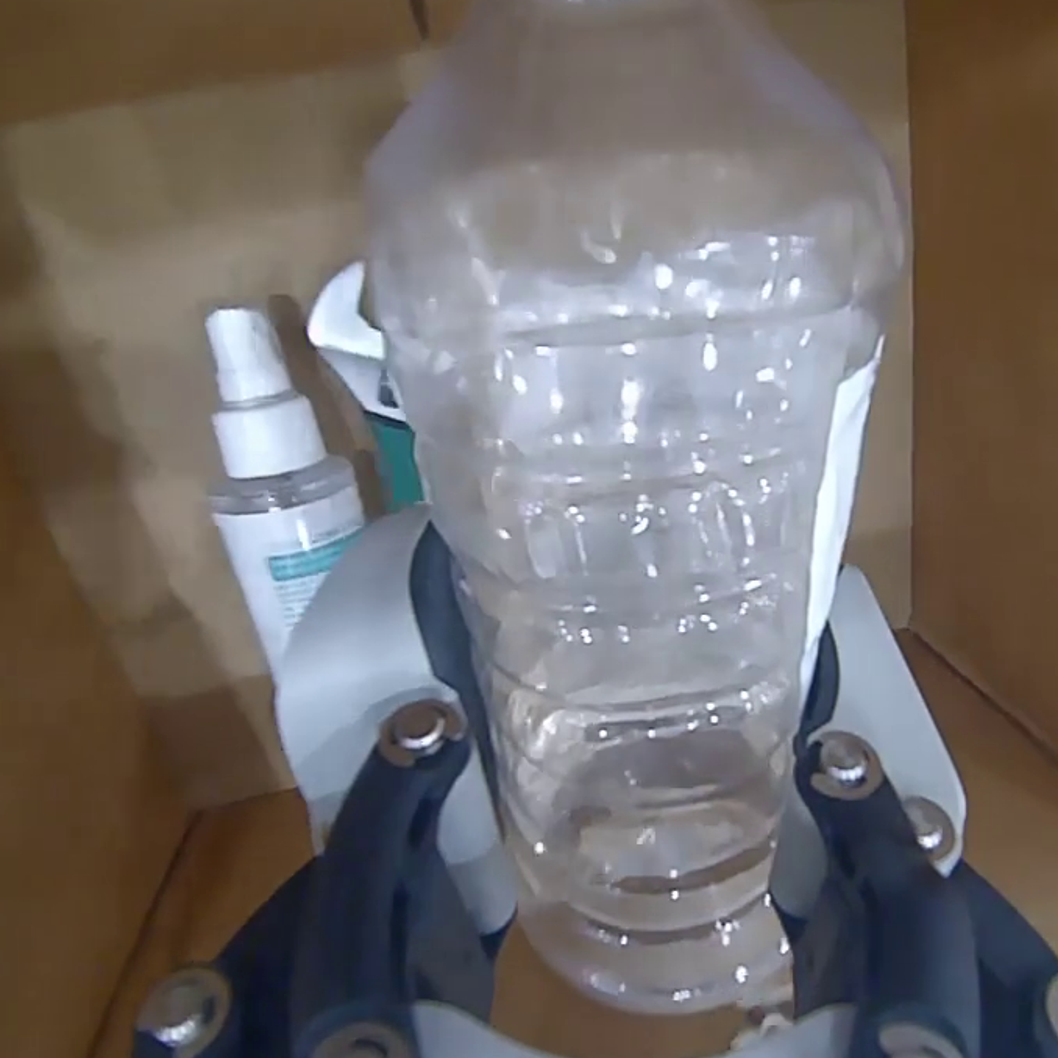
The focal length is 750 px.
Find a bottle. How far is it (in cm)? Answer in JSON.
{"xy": [637, 247], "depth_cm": 7.0}
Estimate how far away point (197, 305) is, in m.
0.219
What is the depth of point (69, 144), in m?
0.197
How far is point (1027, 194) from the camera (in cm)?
20.3
